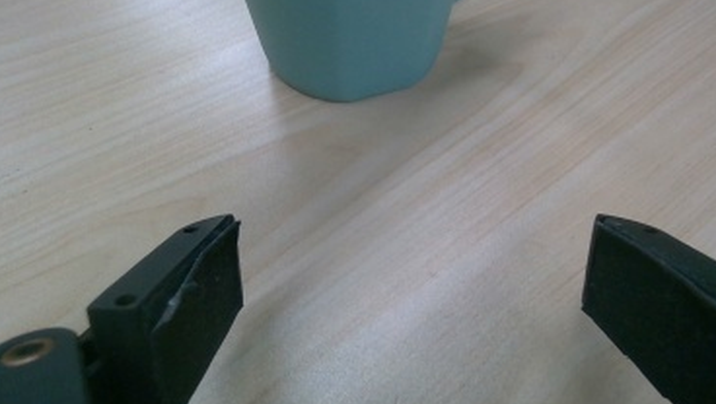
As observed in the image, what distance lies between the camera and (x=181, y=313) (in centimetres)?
6.9

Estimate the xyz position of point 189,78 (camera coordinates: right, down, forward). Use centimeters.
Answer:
(-6.7, -4.9, 17.0)

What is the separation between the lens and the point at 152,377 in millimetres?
63

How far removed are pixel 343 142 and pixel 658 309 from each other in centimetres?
10.4

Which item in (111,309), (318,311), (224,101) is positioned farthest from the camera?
(224,101)

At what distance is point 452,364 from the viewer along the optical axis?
106mm

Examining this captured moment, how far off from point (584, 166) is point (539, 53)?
0.202 ft

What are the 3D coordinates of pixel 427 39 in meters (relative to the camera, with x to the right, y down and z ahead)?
(0.024, -0.057, 0.148)

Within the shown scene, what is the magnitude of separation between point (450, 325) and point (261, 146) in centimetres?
8.6

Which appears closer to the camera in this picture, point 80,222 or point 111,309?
point 111,309

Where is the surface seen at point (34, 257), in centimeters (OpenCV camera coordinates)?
(-9.5, 1.6, 12.6)

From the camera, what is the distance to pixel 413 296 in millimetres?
116

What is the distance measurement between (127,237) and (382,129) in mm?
90

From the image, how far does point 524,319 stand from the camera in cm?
11.2

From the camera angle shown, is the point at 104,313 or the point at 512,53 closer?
the point at 104,313

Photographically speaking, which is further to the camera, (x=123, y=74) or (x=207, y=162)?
(x=123, y=74)

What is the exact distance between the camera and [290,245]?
126 mm

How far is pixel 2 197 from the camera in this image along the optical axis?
138mm

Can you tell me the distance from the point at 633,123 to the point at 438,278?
0.10 m

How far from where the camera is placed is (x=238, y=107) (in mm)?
159

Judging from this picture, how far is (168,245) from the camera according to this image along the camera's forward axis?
79 mm

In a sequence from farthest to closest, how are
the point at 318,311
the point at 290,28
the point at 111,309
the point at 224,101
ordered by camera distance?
the point at 224,101, the point at 290,28, the point at 318,311, the point at 111,309
